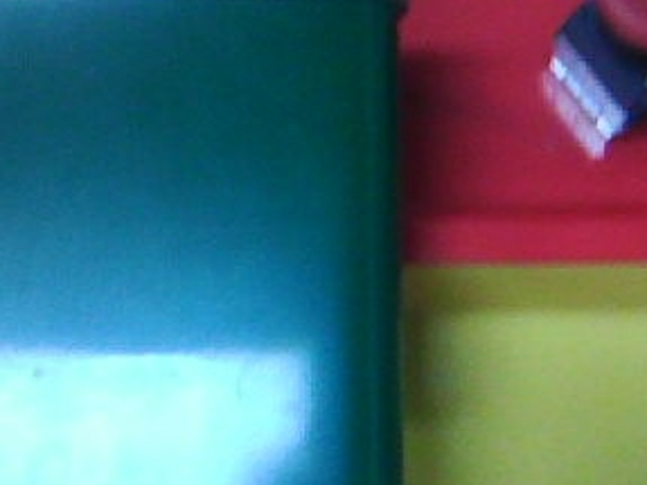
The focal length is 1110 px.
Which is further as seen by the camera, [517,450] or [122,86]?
[517,450]

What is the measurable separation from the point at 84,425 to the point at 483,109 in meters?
0.16

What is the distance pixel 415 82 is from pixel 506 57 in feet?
0.10

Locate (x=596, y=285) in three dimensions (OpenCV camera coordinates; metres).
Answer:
(0.081, 0.013, 0.326)

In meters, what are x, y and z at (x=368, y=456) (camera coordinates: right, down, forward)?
(0.011, 0.053, 0.270)

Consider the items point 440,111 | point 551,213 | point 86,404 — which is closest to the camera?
point 86,404

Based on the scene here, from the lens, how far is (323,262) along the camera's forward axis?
27.8 cm

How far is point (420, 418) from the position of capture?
337 mm

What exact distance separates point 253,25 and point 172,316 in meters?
0.08

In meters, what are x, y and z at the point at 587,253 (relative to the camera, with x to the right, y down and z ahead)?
(0.075, 0.003, 0.313)

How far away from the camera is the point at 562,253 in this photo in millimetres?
314

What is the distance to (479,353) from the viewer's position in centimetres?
34.0

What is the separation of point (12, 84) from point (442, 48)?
0.14 meters

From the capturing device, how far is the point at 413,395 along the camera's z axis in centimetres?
33.8

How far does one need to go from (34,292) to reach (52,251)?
1.1cm

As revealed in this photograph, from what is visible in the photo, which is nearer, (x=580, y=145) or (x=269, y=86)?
(x=269, y=86)

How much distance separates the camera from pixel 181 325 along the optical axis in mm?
278

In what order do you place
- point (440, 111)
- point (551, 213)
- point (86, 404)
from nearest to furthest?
point (86, 404) < point (551, 213) < point (440, 111)

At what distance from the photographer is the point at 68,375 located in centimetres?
27.7

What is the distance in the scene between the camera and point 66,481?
27.2cm

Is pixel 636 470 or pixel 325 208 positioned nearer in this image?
pixel 325 208

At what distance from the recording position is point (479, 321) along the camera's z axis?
0.34 meters

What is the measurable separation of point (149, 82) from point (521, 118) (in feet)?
0.41
